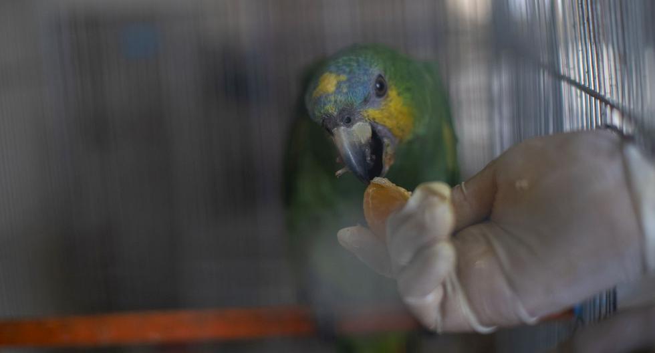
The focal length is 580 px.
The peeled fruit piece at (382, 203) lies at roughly 27.9 cm from the camera.
